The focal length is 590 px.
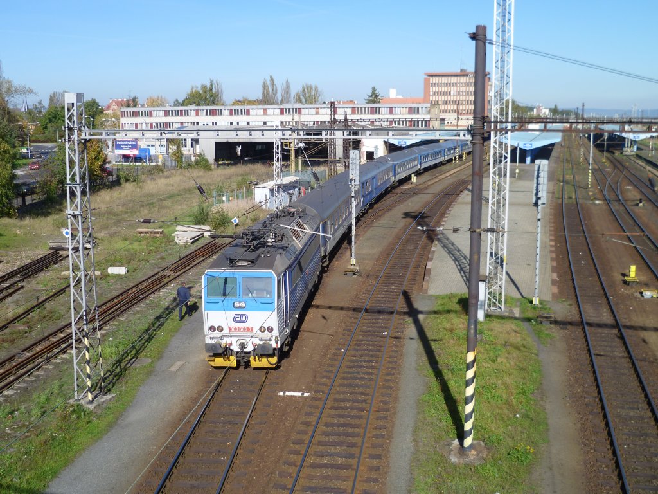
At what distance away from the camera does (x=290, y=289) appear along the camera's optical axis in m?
14.8

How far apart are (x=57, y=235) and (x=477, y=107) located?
29.0 m

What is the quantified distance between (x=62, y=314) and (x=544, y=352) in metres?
15.2

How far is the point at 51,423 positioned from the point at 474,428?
8636 millimetres

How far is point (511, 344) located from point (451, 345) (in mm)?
1605

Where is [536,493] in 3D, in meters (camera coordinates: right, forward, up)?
(3.41, 9.66, -4.03)

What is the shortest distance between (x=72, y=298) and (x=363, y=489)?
774 centimetres

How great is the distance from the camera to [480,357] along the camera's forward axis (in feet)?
48.6

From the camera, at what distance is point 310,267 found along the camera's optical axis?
59.4 ft

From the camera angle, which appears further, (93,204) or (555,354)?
(93,204)

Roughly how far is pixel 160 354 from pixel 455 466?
8604 millimetres

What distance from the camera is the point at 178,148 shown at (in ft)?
227

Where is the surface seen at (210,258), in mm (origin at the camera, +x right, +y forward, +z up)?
(-5431, 26969, -515)

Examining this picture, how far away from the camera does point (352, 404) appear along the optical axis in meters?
12.8

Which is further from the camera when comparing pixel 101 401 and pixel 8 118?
pixel 8 118

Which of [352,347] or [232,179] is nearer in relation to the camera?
[352,347]

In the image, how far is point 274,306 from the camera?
13.5 m

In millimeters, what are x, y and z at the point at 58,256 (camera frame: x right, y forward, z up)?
(-12771, 27828, -471)

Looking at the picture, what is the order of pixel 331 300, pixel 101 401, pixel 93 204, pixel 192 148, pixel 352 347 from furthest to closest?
pixel 192 148 > pixel 93 204 > pixel 331 300 > pixel 352 347 > pixel 101 401

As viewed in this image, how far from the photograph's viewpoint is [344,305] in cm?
1920

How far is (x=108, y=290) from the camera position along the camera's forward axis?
2236 cm

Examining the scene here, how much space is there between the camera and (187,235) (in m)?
30.7

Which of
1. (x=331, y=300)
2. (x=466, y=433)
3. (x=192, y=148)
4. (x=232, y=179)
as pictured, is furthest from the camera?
(x=192, y=148)
